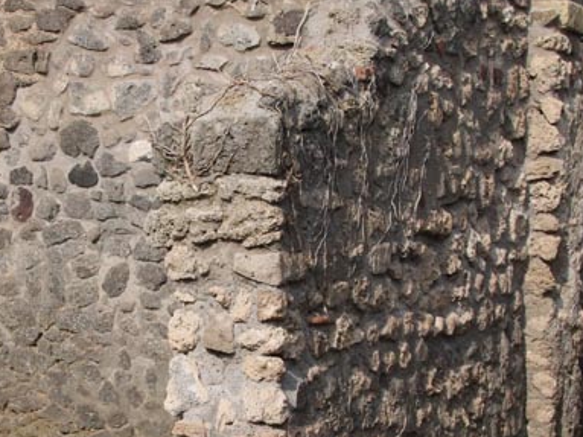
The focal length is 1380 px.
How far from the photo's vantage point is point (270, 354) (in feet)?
13.8

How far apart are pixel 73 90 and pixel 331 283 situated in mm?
2937

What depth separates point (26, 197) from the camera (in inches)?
283

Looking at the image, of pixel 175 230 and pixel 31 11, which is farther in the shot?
pixel 31 11

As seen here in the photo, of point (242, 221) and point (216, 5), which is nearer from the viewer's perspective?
point (242, 221)

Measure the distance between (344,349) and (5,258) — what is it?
10.3 ft

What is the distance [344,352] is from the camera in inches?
182

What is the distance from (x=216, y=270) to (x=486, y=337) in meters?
1.99

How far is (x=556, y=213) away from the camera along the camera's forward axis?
20.9 ft

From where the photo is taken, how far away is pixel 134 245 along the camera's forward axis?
6.91m

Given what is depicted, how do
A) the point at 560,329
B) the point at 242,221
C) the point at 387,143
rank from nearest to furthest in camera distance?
the point at 242,221, the point at 387,143, the point at 560,329

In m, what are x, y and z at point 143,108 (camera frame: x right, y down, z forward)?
(-0.74, -0.55, 6.88)

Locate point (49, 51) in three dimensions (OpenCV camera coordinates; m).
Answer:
(-1.26, -0.87, 7.12)

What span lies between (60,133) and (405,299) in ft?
8.73

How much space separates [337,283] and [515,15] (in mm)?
2021

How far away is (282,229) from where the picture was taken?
418 cm

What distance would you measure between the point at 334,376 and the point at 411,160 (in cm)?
100

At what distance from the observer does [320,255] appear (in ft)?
14.7

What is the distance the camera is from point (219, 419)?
426cm

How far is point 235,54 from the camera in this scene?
663 centimetres

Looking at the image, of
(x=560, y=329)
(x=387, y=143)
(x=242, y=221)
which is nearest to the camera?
(x=242, y=221)

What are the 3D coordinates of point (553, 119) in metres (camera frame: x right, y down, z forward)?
(1.16, -0.44, 6.29)

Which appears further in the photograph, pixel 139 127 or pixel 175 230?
pixel 139 127
